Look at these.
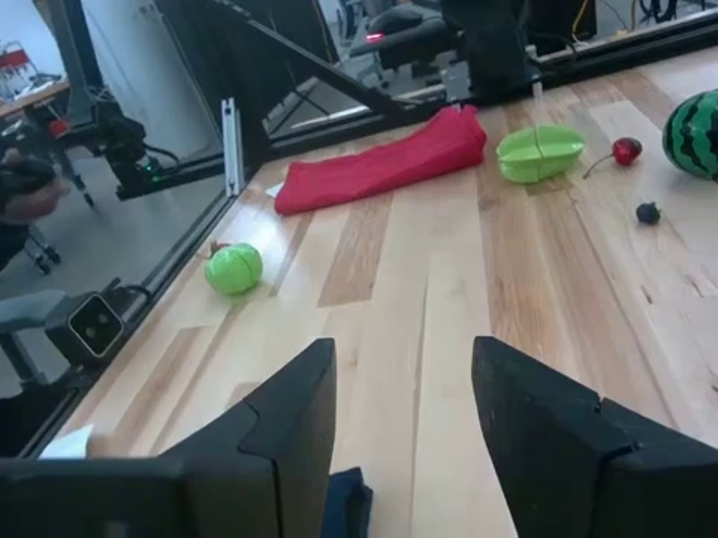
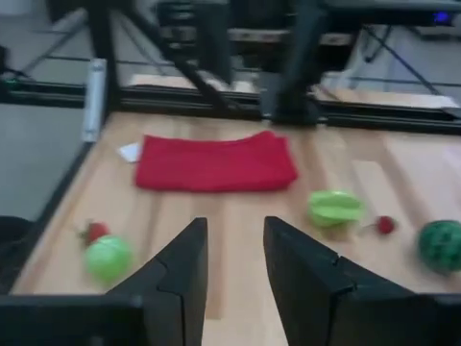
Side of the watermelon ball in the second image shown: right.
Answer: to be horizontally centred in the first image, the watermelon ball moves left.
